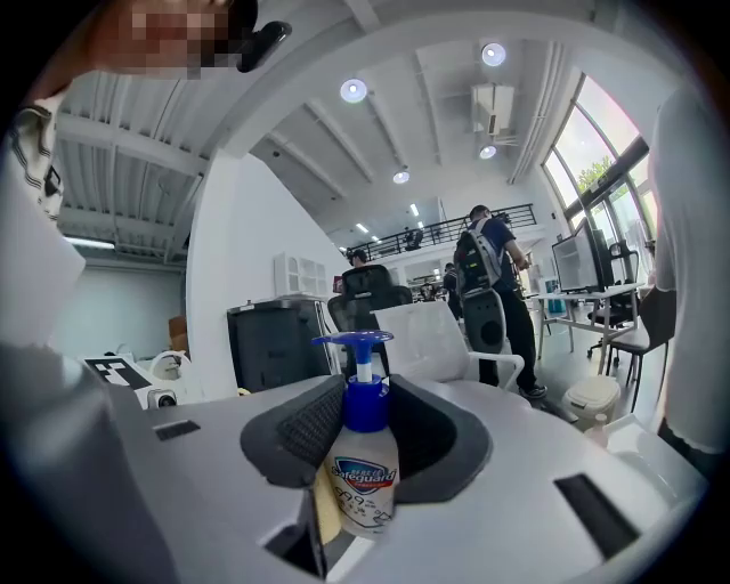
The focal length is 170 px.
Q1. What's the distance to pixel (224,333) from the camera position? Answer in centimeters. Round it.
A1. 92 centimeters.

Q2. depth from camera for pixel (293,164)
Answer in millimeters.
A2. 4431 millimeters.

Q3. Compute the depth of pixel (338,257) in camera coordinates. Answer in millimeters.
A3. 3950 millimeters.

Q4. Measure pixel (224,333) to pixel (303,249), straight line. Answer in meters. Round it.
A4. 2.31 meters.

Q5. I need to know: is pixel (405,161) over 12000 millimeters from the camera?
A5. No.

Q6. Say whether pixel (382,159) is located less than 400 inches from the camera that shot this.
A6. Yes.

